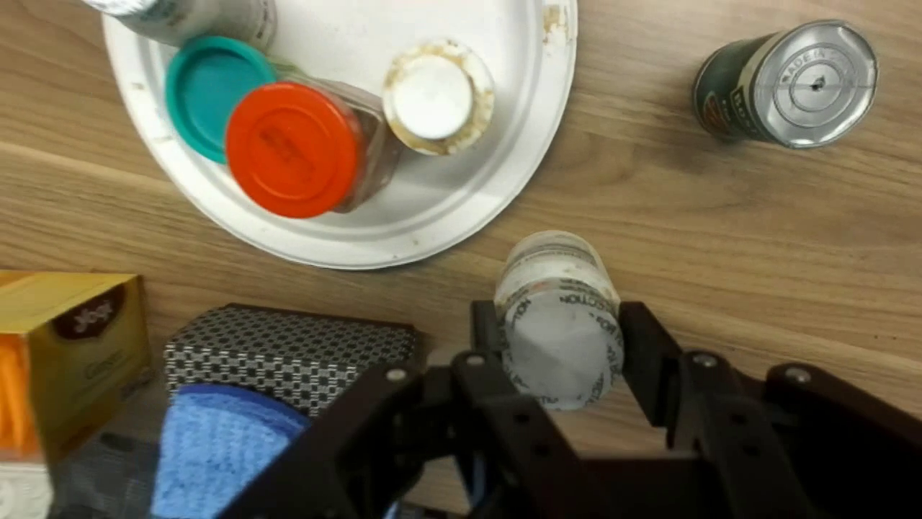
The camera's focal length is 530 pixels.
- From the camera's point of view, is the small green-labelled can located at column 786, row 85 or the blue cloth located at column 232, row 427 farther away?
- The blue cloth.
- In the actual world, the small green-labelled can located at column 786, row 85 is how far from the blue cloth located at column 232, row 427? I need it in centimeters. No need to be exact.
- About 26 cm.
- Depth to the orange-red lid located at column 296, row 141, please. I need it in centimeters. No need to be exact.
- About 17 cm.
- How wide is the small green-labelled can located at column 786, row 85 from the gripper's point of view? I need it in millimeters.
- About 44 mm.
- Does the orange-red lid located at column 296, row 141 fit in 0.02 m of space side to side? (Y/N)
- N.
